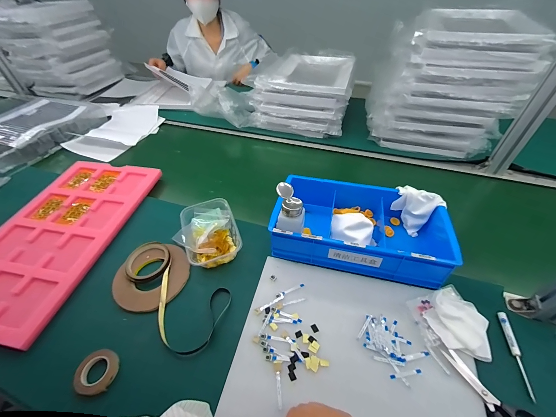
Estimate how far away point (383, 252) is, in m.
0.52
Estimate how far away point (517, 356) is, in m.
0.41
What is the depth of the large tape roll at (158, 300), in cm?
52.0
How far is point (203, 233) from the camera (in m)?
0.57
